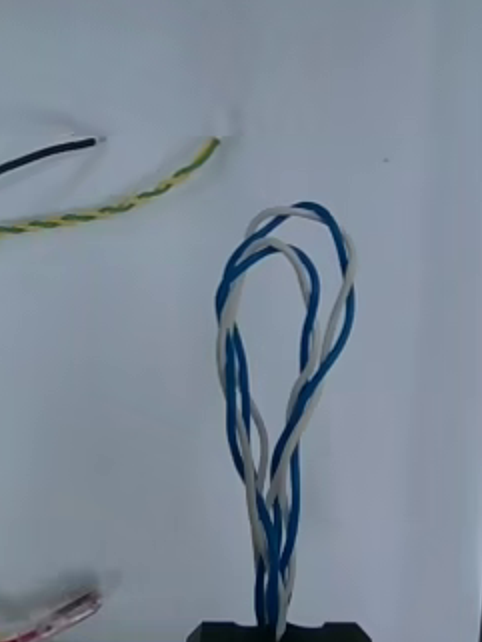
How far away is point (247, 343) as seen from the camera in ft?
0.642

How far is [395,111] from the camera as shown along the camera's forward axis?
0.584 feet

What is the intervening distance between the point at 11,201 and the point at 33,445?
0.063 m

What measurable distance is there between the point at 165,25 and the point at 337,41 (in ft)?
0.129

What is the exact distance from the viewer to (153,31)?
6.96 inches

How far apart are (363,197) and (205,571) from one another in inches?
4.18

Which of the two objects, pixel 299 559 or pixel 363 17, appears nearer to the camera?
pixel 363 17

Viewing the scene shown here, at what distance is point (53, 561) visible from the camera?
21.6 cm

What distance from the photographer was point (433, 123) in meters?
0.178

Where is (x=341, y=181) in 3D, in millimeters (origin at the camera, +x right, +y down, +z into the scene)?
(24, -33, 183)

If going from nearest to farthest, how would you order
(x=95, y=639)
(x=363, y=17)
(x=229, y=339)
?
1. (x=363, y=17)
2. (x=229, y=339)
3. (x=95, y=639)

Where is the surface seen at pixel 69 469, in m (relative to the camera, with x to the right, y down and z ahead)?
(-0.044, 0.038, 0.208)

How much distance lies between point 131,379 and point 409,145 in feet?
0.291

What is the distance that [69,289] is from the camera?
0.195 metres

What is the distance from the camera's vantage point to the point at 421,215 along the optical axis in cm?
18.4

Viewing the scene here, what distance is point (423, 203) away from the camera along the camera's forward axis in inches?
7.22

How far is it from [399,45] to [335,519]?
11.9 centimetres

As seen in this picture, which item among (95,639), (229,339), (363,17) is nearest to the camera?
(363,17)

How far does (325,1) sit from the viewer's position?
17.2 centimetres

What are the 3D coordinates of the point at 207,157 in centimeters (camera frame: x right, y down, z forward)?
(-0.8, -3.9, 18.4)

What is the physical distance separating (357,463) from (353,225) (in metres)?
0.061

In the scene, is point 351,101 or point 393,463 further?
point 393,463

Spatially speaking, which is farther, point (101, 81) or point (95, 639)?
point (95, 639)
